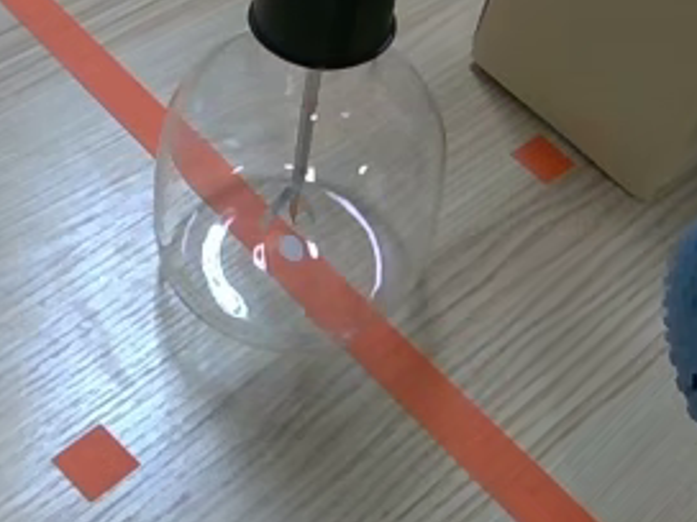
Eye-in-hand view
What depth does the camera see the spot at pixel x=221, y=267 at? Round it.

It's roughly 31 cm from the lens.

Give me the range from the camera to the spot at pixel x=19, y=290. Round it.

I'd say 34 cm.

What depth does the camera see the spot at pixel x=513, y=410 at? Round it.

The camera is 35 cm from the spot at pixel x=513, y=410.

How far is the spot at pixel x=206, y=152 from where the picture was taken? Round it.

It's about 29 cm away.

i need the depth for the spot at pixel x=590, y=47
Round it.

That's 39 cm.

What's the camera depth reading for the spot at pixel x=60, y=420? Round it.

Depth: 32 cm.

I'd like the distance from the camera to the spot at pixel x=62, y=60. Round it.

The spot at pixel x=62, y=60 sits about 41 cm away.

